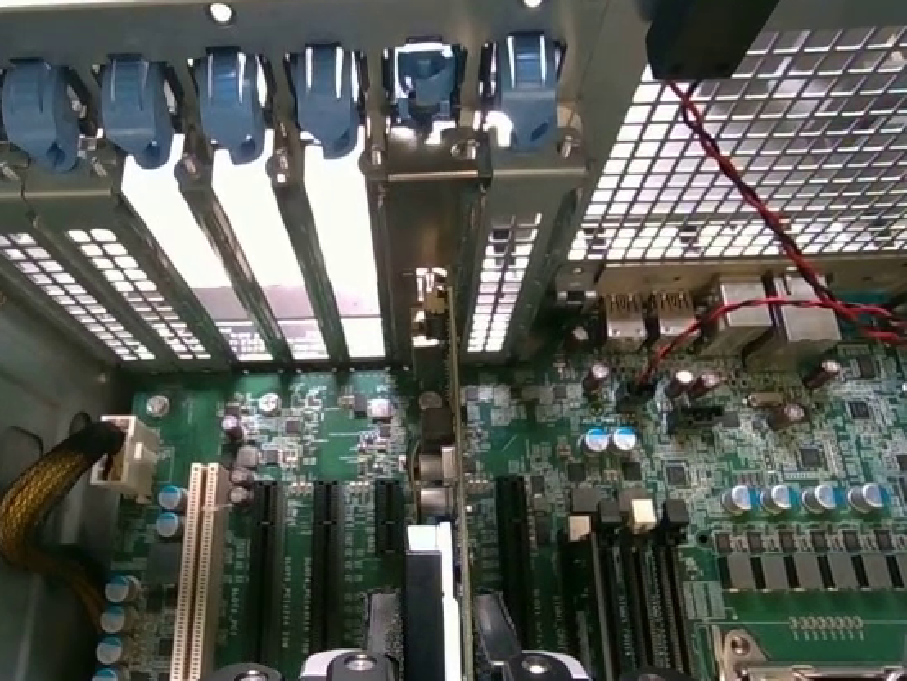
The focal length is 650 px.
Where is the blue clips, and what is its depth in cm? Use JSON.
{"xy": [326, 100], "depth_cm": 12.8}
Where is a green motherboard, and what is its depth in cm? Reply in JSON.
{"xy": [842, 442], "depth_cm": 22.0}
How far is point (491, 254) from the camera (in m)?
0.167
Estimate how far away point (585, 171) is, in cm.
13.7
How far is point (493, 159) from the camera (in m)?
0.137
